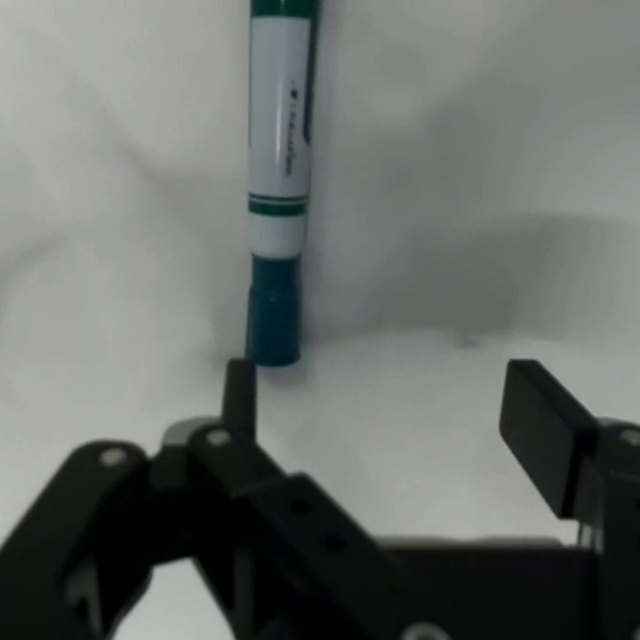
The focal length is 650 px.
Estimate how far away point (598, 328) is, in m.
0.186
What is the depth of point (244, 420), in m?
0.133
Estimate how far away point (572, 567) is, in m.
0.092
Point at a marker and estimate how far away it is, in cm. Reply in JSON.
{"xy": [280, 133], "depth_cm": 17.4}
